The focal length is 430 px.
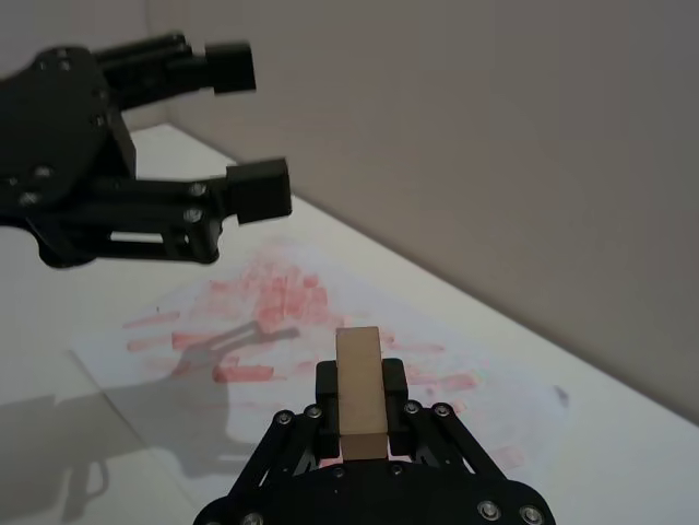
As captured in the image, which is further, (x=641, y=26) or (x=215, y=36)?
(x=215, y=36)

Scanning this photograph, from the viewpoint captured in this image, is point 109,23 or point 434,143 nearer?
point 434,143

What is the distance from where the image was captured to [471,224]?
334mm

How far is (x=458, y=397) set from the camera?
281 millimetres

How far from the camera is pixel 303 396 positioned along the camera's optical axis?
283 mm

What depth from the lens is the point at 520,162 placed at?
28.5 cm

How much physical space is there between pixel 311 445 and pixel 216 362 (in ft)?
0.609

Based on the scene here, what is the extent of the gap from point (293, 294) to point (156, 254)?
0.694 ft

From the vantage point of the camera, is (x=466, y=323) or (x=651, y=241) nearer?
(x=651, y=241)

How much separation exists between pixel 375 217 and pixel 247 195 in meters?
0.268

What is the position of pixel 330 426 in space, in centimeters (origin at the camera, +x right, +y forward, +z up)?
(-0.7, 14.5, -5.5)

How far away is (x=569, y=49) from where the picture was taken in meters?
0.235

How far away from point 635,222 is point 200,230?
0.799ft

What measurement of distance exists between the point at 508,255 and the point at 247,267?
215 mm

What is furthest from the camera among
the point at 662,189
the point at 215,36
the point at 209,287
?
the point at 215,36

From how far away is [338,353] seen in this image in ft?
0.545

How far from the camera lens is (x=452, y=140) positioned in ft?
1.032

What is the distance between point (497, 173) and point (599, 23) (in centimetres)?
10.4

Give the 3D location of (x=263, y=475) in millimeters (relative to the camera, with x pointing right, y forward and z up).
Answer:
(-24, 119, -59)

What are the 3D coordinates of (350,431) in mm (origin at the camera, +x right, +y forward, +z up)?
(0, 146, -57)

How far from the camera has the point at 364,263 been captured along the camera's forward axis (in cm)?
37.5

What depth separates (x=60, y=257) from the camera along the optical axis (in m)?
0.142

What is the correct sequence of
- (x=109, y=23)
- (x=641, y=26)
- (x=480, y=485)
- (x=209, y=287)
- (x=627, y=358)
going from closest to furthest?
(x=480, y=485), (x=641, y=26), (x=627, y=358), (x=209, y=287), (x=109, y=23)
